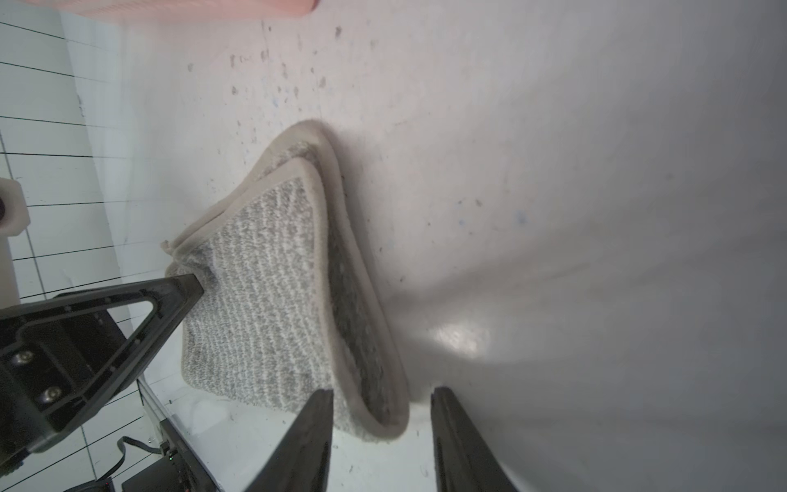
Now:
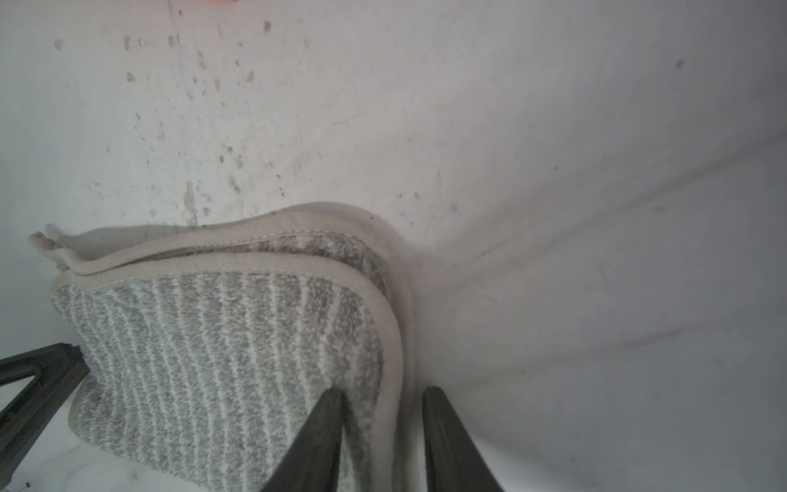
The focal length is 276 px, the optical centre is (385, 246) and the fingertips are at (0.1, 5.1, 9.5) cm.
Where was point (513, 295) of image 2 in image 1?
[591, 329]
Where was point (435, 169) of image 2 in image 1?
[500, 175]
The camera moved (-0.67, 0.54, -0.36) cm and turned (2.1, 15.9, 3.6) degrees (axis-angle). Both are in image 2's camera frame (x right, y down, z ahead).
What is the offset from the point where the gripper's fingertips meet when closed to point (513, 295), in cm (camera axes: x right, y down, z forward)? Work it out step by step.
Same point in image 1: (591, 329)
Lens distortion: small
Corrected for the turn = (591, 329) rotated by (-2.1, -15.9, -3.6) degrees = (496, 318)
Shift in y = 318 - 295 = 23 px
Pixels from centre = 318 - 246 = 72 px
Depth = (focal length * move down - pixels from centre * move ahead) / shift = (276 * 0.54 - 72 * (-0.36)) / 23 = (149.04 - (-25.92)) / 23 = 174.96 / 23 = 7.6 cm
Right of the camera = (x - centre x) * depth / focal length = (513 - 385) * 7.6 / 276 = 3.5 cm
Down from the camera = (y - centre y) * depth / focal length = (295 - 246) * 7.6 / 276 = 1.3 cm
From the fingertips = (right, down, depth) - fingertips = (3.5, 1.3, 7.6) - (0.1, 5.1, 9.5) = (3.4, -3.8, -1.9) cm
Between the fingers? no
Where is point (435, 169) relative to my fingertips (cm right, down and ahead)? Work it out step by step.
Same point in image 1: (500, 175)
Lens distortion: small
Corrected for the turn = (500, 175) rotated by (-2.1, -15.9, -3.6) degrees = (413, 186)
Shift in x = 413 - 435 = -22 px
Pixels from centre = 413 - 385 = 28 px
Depth = (focal length * move right - pixels from centre * move ahead) / shift = (276 * (-0.67) - 28 * (-0.36)) / (-22) = (-184.92 - (-10.08)) / (-22) = -174.84 / (-22) = 7.9 cm
Right of the camera = (x - centre x) * depth / focal length = (435 - 385) * 7.9 / 276 = 1.4 cm
Down from the camera = (y - centre y) * depth / focal length = (169 - 246) * 7.9 / 276 = -2.2 cm
From the fingertips = (right, down, depth) - fingertips = (1.4, -2.2, 7.9) - (0.1, 5.1, 9.5) = (1.3, -7.3, -1.6) cm
Between the fingers? no
